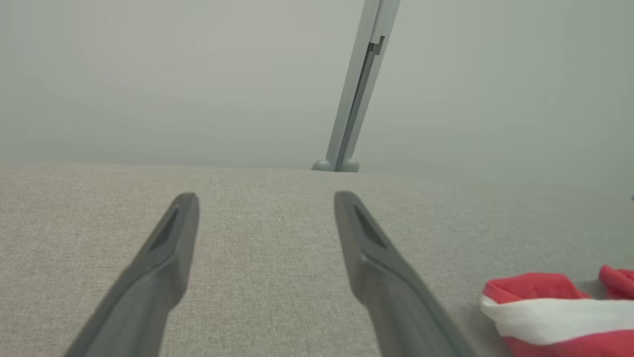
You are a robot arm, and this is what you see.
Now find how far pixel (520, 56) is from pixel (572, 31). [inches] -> 4.7
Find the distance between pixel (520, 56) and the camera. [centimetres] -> 76.9
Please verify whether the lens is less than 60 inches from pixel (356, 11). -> yes
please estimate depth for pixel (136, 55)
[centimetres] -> 55.2
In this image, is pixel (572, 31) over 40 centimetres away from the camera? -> yes
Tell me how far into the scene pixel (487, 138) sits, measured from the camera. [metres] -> 0.864
